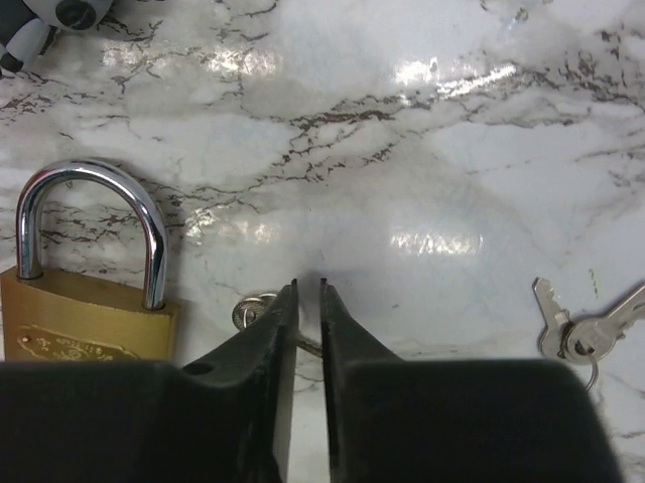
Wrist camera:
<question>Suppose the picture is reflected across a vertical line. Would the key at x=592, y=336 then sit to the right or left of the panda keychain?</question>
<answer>left</answer>
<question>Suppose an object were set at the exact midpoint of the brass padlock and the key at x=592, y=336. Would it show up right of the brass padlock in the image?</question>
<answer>yes</answer>
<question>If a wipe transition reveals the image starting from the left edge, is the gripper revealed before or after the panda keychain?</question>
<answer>after</answer>
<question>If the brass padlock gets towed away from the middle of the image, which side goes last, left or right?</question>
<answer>right</answer>
